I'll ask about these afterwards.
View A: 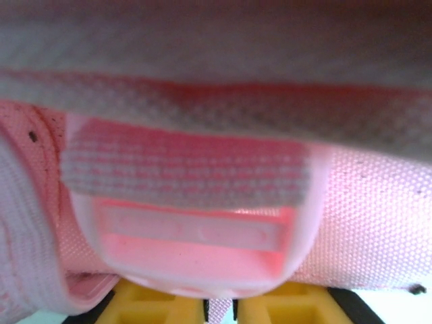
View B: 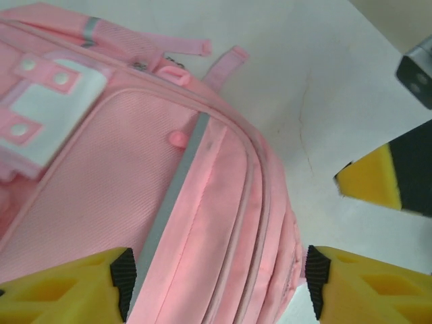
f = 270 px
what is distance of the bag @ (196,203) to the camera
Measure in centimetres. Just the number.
21.4
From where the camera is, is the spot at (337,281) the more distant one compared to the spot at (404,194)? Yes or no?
No.
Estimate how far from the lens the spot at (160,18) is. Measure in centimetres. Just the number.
38.6
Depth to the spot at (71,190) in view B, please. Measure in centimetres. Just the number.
21.0
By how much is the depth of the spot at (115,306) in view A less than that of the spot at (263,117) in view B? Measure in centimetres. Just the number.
32.2
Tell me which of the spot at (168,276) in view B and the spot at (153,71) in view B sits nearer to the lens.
spot at (168,276) in view B
